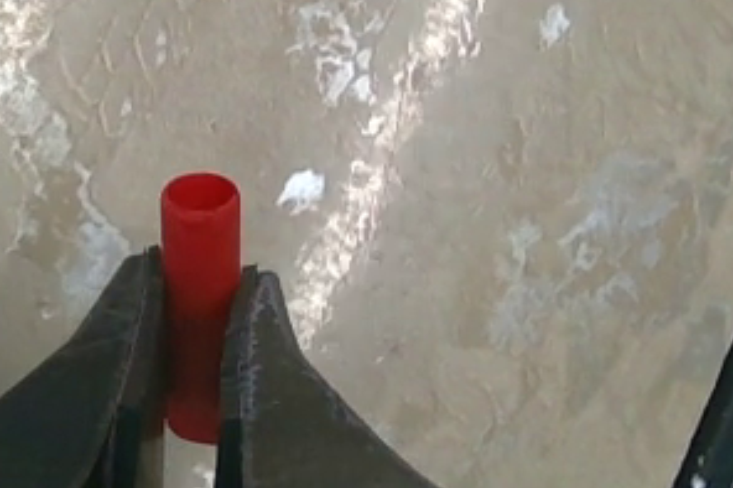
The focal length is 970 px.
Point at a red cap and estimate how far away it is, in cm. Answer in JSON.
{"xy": [196, 234], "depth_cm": 12.4}
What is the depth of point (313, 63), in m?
0.21
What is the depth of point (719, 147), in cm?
22.5
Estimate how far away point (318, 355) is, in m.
0.21
